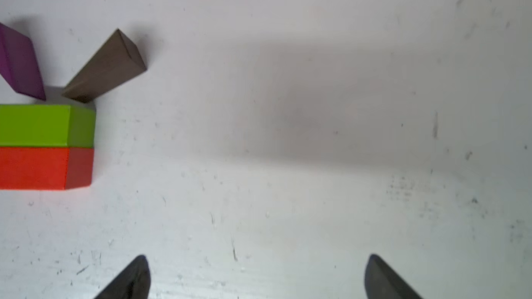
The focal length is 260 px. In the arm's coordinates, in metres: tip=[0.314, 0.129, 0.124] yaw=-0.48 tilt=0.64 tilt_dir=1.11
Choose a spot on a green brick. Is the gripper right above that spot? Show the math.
Green brick: at (24, 125)
Where the gripper would land: (261, 216)
Error right in the picture ≈ -0.175 m
Error up in the picture ≈ 0.062 m
Picture right, in the arm's axes = (cos(yaw), sin(yaw)) = (cos(-0.48), sin(-0.48)) = (0.887, -0.462)
Picture up, in the arm's axes = (-sin(yaw), cos(yaw)) = (0.462, 0.887)
Move = error right × picture right + error up × picture up = -0.175 × (0.887, -0.462) + 0.062 × (0.462, 0.887) = (-0.127, 0.136) m
Target = tip + move = (0.314, 0.129) + (-0.127, 0.136) = (0.187, 0.265) m
Length of the move = √((-0.127)² + 0.136²) = 0.186 m
Lined up (within 0.02 m)? 0.186 ≥ 0.02, so no
